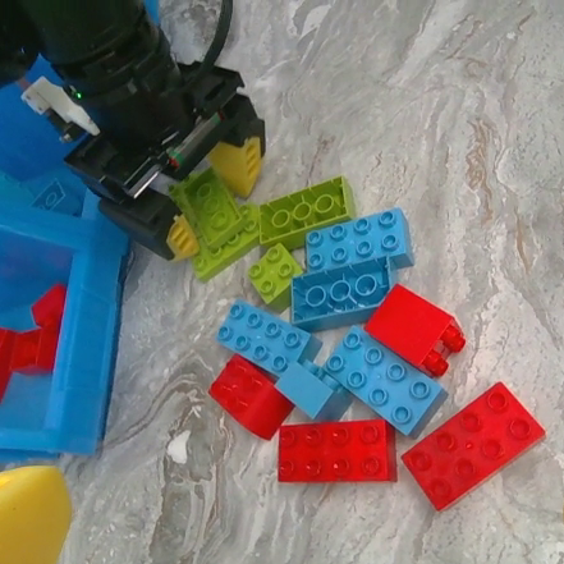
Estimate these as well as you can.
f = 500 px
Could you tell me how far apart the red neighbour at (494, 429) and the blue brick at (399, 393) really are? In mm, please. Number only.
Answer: 50
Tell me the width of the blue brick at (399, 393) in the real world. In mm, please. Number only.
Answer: 29
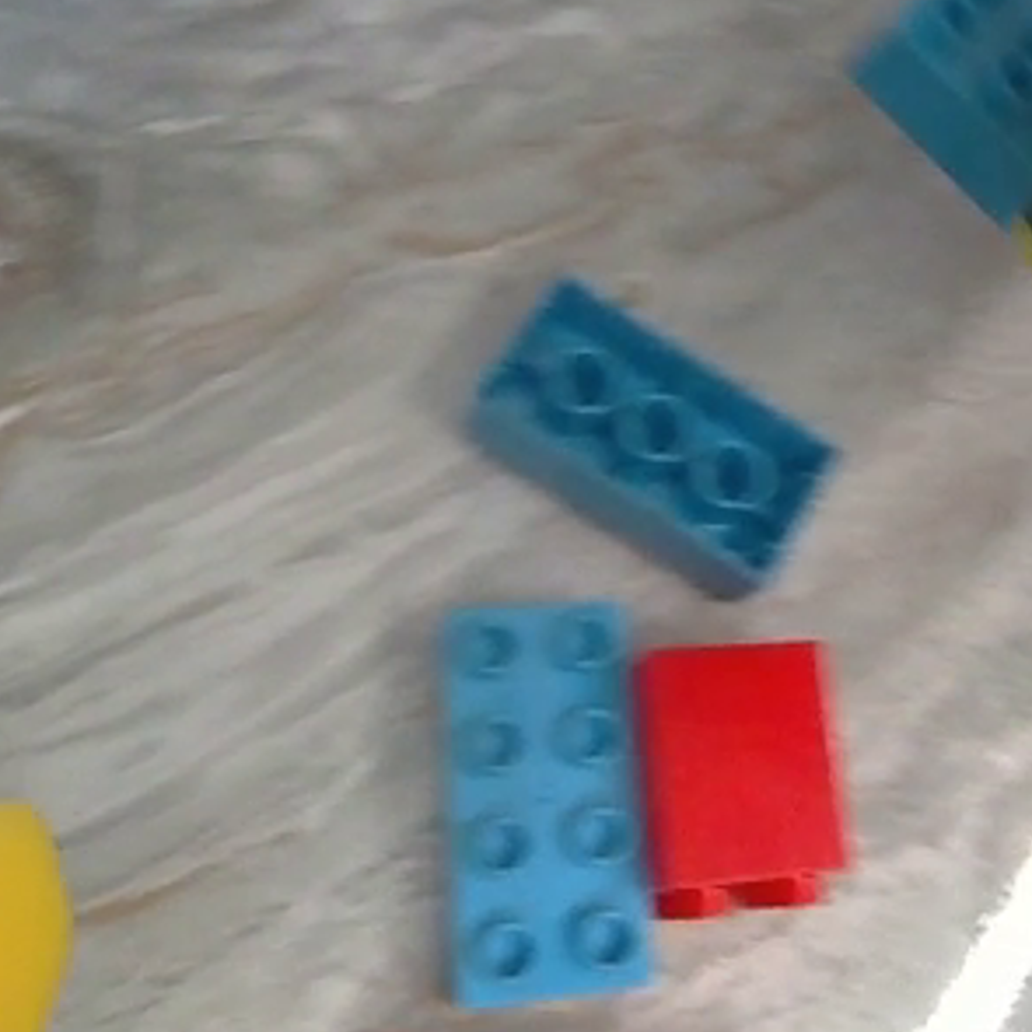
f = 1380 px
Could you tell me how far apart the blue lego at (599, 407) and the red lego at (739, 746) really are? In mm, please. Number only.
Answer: 66
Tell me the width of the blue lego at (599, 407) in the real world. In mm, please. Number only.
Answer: 36
